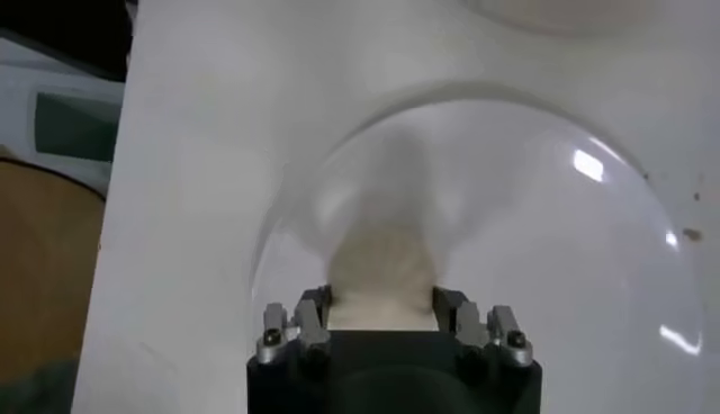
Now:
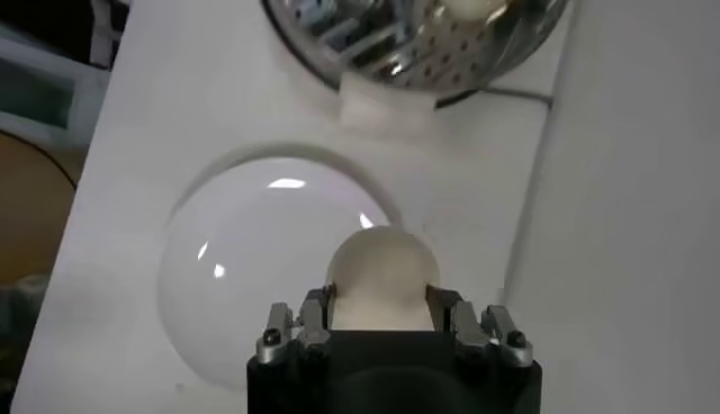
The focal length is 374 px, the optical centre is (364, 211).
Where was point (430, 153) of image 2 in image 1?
[689, 62]
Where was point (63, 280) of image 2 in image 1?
[107, 371]
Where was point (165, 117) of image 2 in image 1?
[234, 72]
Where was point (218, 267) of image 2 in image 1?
hidden
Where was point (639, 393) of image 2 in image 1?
out of view
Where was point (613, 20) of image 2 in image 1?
out of view
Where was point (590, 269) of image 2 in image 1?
out of view
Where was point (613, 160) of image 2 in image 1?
out of view
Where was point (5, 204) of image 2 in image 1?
[70, 259]
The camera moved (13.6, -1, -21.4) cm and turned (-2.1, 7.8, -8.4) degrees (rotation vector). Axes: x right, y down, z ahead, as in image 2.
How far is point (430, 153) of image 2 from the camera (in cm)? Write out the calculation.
Same point in image 1: (689, 62)
Lens distortion: small
Without the rotation = (689, 62) rotated by (2.1, -7.8, 8.4) degrees = (629, 104)
Disparity in x = 629 - 430 = 199 px
Pixels from centre = 629 - 364 = 265 px
Depth = (focal length · move right - pixels from centre · move ahead) / disparity = (374 · 13.6 - 265 · (-21.4)) / 199 = (5086.4 - (-5671)) / 199 = 10757.4 / 199 = 54.1 cm
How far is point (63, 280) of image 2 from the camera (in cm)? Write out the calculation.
Same point in image 1: (107, 371)
Lens distortion: small
Without the rotation = (107, 371) rotated by (2.1, -7.8, 8.4) degrees = (5, 326)
Disparity in x = 5 - 63 = -58 px
Pixels from centre = 5 - 364 = -359 px
Depth = (focal length · move right - pixels from centre · move ahead) / disparity = (374 · 13.6 - (-359) · (-21.4)) / (-58) = (5086.4 - 7682.6) / (-58) = -2596.2 / (-58) = 44.8 cm
